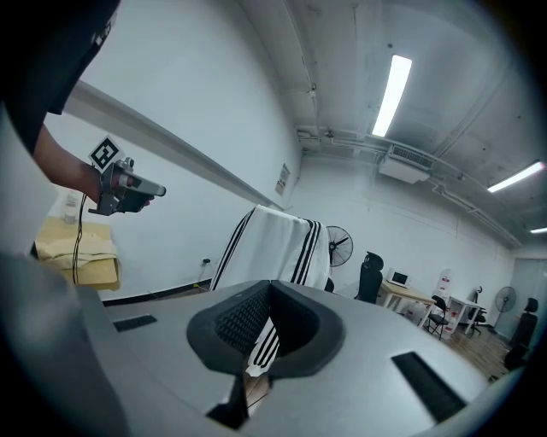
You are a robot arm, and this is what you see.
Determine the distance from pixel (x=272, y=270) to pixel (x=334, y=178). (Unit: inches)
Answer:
Close to 116.4 inches.
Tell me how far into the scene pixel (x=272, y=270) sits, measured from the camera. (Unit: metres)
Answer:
Depth: 0.414 metres.
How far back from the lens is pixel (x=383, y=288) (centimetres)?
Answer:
160.0 centimetres from the camera.
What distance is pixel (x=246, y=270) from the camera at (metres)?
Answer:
0.439 metres.
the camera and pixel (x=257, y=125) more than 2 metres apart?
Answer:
No
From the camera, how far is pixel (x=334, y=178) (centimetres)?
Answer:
I'd say 278.1 centimetres.
